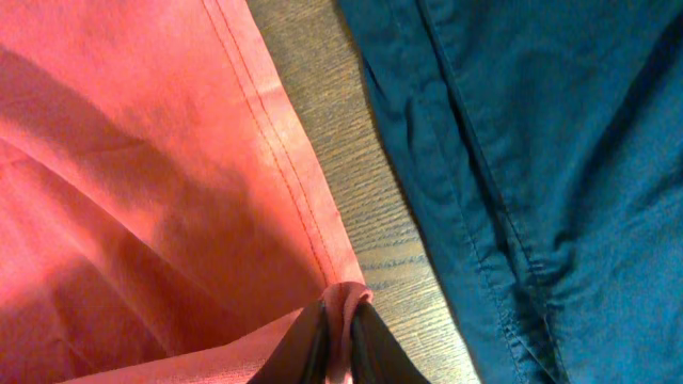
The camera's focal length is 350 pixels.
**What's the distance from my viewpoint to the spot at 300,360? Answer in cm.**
about 6.1 centimetres

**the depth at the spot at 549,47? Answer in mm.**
about 149 millimetres

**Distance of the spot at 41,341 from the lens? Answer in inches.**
about 7.1 inches

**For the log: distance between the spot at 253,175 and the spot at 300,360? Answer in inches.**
about 4.4 inches

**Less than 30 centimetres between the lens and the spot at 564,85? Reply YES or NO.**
YES

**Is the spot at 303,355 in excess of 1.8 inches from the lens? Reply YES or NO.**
YES

